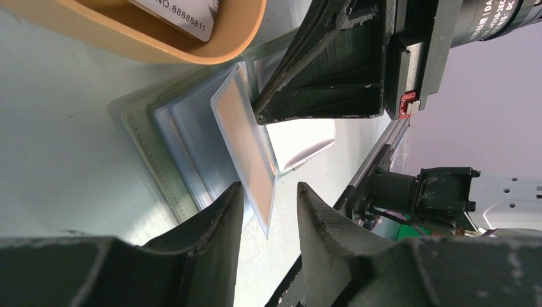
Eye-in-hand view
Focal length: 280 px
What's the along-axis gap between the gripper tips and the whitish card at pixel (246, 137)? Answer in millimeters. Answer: roughly 34 mm
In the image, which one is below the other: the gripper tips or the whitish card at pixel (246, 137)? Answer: the gripper tips
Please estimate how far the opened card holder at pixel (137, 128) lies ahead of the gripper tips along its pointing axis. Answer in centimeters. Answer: roughly 0.7 cm
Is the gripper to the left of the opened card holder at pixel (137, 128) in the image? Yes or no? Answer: no
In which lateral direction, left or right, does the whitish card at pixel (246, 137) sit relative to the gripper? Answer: left
